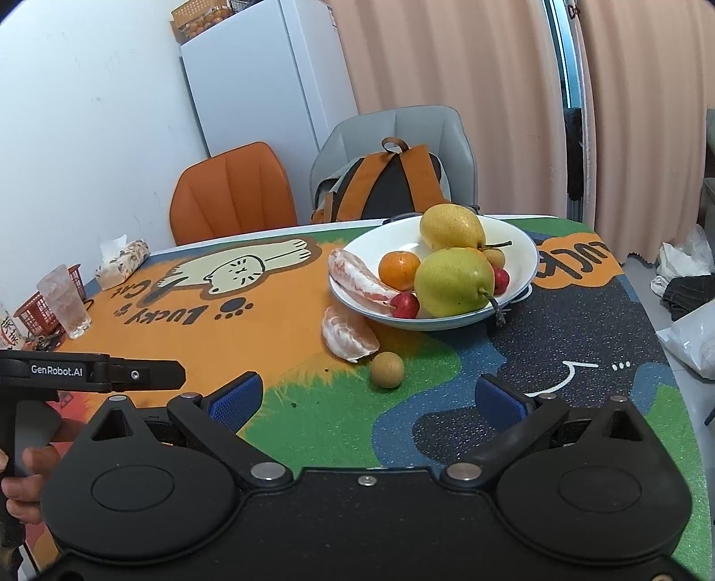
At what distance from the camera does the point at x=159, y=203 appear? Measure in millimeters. 1002 mm, roughly.
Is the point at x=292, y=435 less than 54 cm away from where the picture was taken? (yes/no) Yes.
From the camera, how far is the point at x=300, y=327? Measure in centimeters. I'd estimate 33.2 cm.
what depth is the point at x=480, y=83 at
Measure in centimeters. 117.1 cm.
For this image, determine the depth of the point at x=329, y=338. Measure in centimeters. Roughly 28.2 cm.
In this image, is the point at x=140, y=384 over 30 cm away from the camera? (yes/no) No.
